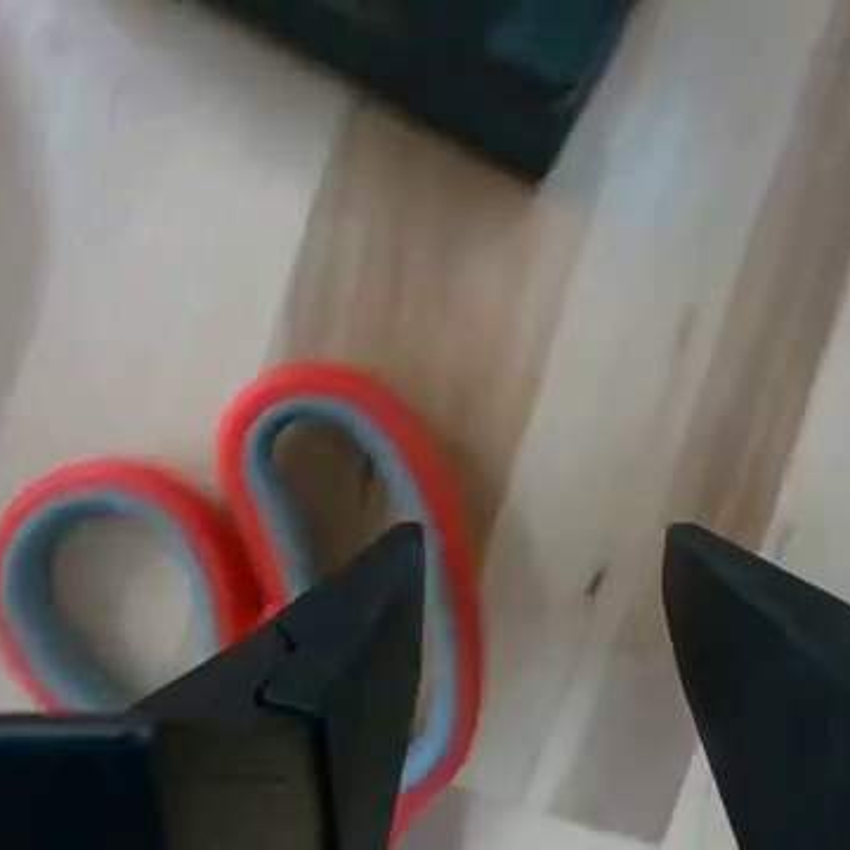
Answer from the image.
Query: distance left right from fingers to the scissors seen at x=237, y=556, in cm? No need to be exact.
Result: Left by 5 cm.
